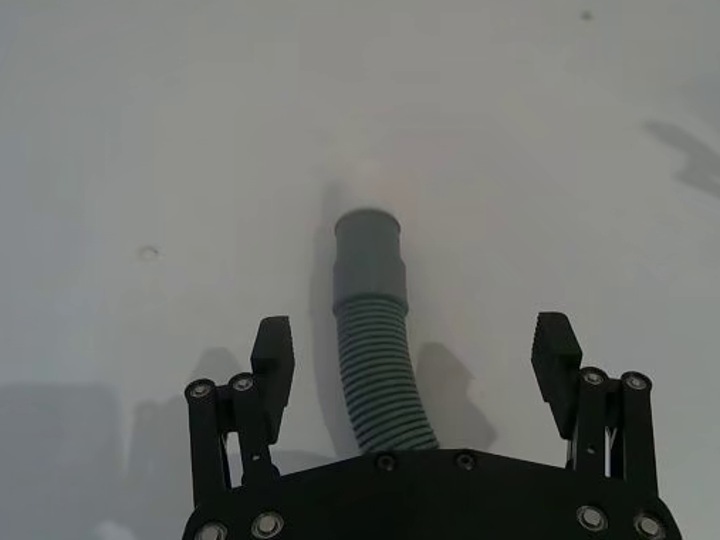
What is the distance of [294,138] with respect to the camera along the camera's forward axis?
0.812 feet

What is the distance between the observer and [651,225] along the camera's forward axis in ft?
0.690

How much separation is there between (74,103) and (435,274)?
18.5cm

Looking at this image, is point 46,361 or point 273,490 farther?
point 46,361

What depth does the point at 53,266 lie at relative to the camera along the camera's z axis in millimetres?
223

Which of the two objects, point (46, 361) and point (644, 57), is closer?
point (46, 361)

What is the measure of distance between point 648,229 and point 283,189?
146 millimetres

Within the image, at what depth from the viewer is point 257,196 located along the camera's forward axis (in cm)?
23.3

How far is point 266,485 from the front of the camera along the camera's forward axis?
106 mm

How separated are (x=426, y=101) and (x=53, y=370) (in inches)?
7.33

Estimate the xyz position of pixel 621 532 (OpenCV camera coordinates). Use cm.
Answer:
(4.5, 4.5, 9.3)

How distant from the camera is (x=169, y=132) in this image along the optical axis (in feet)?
0.825

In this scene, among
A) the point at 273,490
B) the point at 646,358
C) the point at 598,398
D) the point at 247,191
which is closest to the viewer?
the point at 273,490

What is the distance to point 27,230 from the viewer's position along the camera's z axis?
0.759 ft

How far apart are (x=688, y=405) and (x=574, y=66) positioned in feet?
0.524

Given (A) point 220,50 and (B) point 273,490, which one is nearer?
(B) point 273,490

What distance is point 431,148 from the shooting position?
23.9cm

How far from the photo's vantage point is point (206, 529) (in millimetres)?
99

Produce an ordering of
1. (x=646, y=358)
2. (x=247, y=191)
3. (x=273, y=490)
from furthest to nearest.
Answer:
(x=247, y=191), (x=646, y=358), (x=273, y=490)

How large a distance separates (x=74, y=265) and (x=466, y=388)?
15.7 cm

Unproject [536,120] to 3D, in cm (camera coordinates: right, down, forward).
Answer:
(7.8, -6.6, 24.1)

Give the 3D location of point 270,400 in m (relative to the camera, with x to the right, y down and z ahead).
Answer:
(-0.022, 0.033, 0.142)

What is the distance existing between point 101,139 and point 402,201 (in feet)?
0.448
